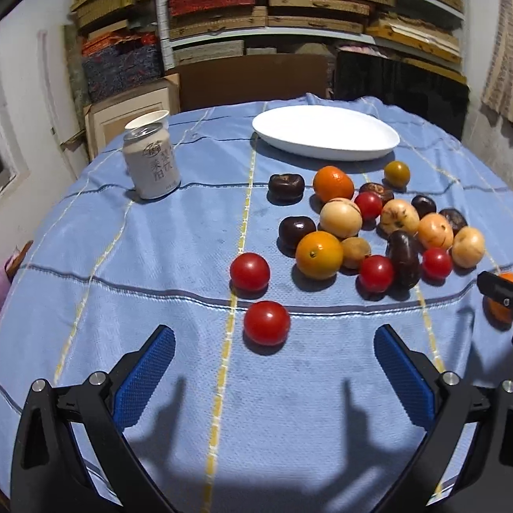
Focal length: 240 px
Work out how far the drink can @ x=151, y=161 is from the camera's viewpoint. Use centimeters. 24.3 centimeters.
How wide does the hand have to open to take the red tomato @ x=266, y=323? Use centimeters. 3.0 centimeters.
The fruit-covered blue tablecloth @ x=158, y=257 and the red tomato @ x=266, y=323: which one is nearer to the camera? The red tomato.
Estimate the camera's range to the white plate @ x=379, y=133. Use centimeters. 38.4 centimeters.
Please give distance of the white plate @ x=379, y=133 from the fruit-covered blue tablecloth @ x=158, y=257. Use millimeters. 426 millimeters.
